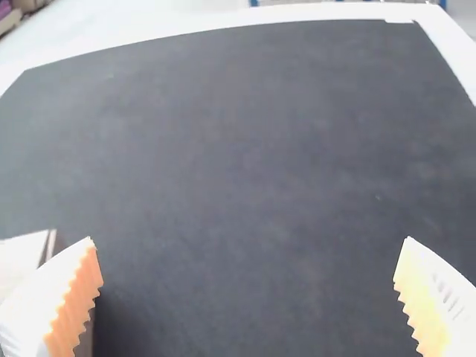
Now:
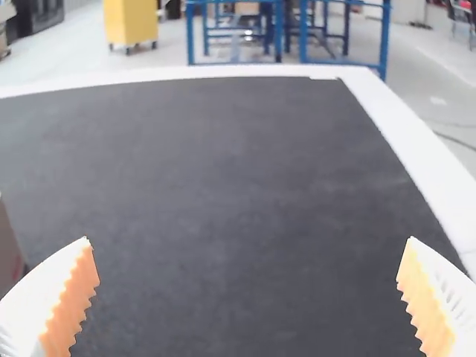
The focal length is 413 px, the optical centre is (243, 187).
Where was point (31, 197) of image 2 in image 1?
[91, 196]
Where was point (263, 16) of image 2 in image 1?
out of view
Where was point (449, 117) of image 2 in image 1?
out of view
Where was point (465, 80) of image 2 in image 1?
out of view
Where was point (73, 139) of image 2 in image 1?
[133, 112]
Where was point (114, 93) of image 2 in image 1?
[175, 47]
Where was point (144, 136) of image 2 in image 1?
[214, 105]
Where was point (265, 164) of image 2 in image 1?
[352, 142]
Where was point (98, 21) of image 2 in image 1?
out of view
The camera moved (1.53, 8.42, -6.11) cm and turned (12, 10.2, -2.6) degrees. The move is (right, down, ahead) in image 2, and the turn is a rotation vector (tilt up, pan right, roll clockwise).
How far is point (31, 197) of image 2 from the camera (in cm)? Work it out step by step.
Match in image 1: (91, 196)
Lens distortion: too large to triangulate
Depth ≈ 49.5 cm
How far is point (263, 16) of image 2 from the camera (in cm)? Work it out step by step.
Match in image 1: out of view, so can't triangulate
Depth ≈ 415.5 cm
